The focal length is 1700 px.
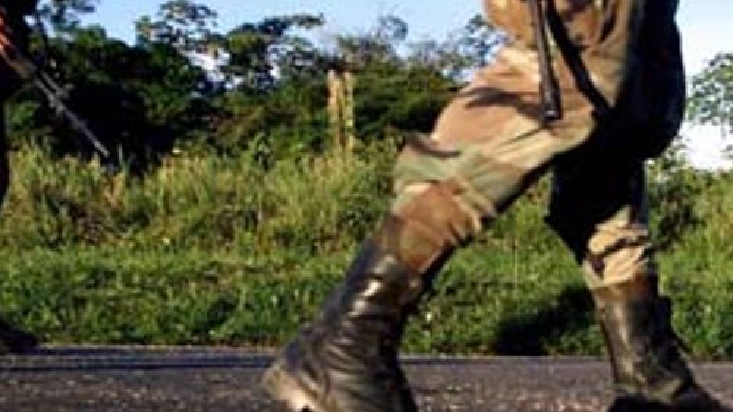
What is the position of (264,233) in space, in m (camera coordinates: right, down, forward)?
(-0.77, 0.21, 12.95)

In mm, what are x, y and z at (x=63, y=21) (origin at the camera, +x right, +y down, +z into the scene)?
(-6581, -4020, 37226)

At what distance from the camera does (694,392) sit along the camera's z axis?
10.7 feet

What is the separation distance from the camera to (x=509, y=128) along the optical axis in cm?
293

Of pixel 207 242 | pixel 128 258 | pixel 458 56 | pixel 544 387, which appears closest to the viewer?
pixel 544 387

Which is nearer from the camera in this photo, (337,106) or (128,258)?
(128,258)

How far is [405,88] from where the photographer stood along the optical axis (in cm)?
3507

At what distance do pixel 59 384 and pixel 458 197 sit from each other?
2212 mm

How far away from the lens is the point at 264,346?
9070mm

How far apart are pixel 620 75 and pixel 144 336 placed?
6.38 m

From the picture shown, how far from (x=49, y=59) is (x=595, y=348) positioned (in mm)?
3703

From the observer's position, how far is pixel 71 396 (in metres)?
4.39

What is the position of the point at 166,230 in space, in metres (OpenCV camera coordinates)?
(-1.53, 0.19, 13.09)

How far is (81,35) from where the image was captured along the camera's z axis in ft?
119

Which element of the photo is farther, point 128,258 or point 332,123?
point 332,123

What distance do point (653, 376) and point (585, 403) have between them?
1.54 meters

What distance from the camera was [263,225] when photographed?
43.0 ft

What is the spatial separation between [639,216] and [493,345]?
581 centimetres

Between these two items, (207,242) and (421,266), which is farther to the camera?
(207,242)

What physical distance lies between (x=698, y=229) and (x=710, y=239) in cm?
32

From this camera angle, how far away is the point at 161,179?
13.9 meters

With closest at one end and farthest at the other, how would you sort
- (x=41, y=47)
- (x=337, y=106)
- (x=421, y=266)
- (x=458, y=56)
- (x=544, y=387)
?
(x=421, y=266)
(x=544, y=387)
(x=41, y=47)
(x=337, y=106)
(x=458, y=56)

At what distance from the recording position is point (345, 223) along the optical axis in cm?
1308
